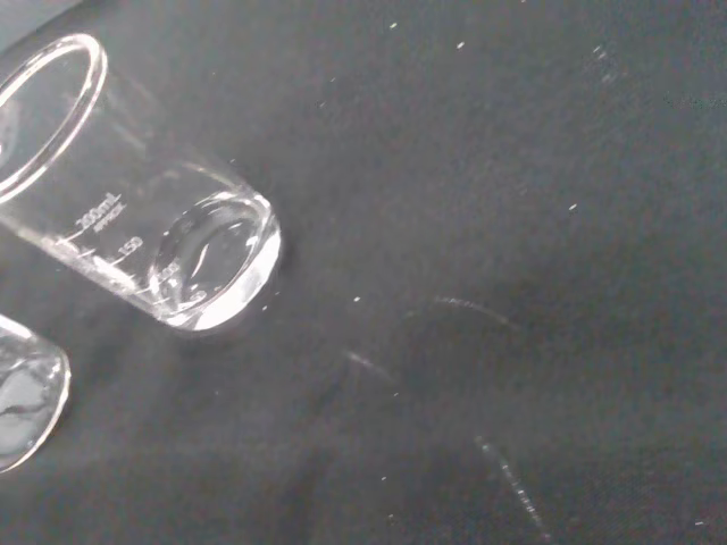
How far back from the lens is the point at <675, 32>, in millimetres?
232 mm
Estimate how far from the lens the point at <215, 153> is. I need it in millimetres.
338 mm
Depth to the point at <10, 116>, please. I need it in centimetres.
25.2 cm
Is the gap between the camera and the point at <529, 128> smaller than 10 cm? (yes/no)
no
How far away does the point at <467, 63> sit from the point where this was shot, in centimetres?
27.7 cm
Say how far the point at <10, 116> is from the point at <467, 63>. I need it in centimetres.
17.2 cm
